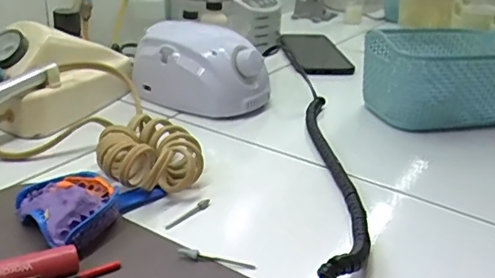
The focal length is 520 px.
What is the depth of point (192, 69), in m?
0.53
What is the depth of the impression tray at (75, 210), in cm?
36.5
